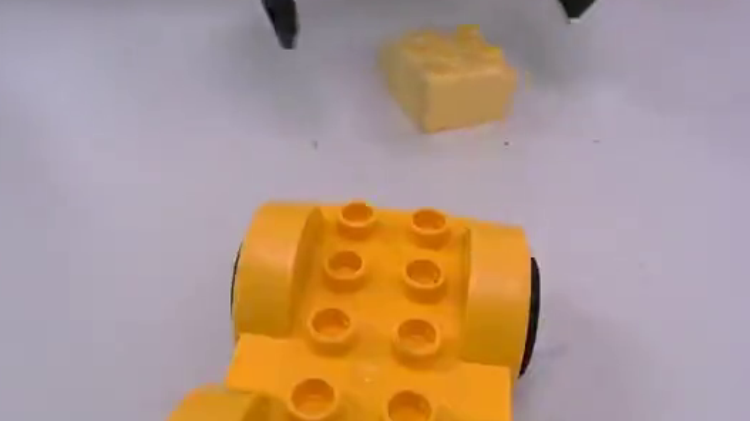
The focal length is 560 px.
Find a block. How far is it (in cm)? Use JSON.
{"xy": [450, 84], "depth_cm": 18.3}
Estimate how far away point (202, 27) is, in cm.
26.0
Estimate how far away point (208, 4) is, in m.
0.279
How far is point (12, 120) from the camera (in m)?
0.203
